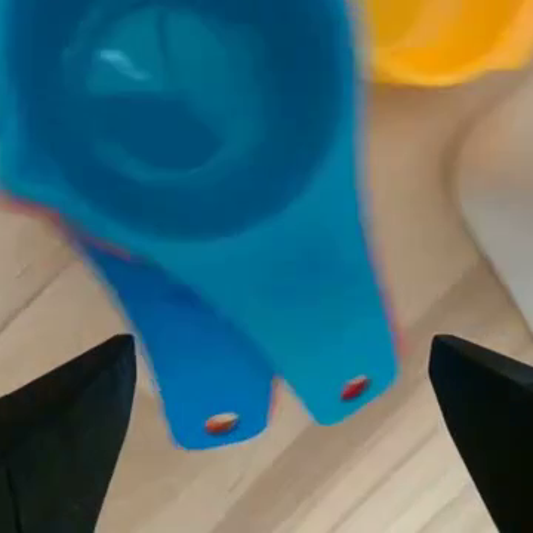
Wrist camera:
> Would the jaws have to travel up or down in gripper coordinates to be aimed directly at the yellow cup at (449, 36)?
Up
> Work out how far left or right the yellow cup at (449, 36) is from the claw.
Right 55 millimetres
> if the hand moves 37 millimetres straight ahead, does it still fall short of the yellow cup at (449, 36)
Yep
